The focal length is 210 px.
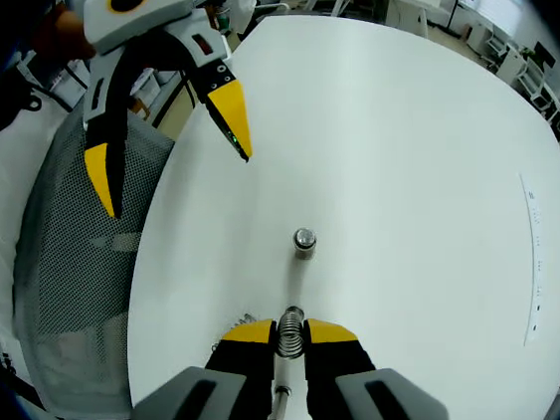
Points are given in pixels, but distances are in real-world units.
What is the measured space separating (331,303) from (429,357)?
0.421ft

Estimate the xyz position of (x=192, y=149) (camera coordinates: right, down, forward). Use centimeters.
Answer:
(-11.5, -8.0, 25.0)

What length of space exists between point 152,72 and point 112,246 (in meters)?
1.70

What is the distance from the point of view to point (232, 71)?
1.013 ft

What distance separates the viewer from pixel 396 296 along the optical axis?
161 mm

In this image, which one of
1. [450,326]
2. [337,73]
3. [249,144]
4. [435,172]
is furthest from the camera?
[337,73]

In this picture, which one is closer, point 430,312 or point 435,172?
point 430,312

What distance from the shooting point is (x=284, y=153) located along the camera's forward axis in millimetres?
228

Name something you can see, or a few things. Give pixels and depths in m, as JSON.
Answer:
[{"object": "spring", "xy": [289, 335], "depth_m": 0.094}]

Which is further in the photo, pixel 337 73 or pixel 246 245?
pixel 337 73

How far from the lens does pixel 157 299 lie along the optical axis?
188 mm

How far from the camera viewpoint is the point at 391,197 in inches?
7.67

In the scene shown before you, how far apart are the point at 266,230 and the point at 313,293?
0.242ft

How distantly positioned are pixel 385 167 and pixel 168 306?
280 mm

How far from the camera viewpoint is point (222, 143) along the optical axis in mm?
245

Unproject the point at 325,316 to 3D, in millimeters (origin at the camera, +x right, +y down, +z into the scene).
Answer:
(40, 94, 165)

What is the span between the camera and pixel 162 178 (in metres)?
0.24

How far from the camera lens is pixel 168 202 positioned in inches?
8.94
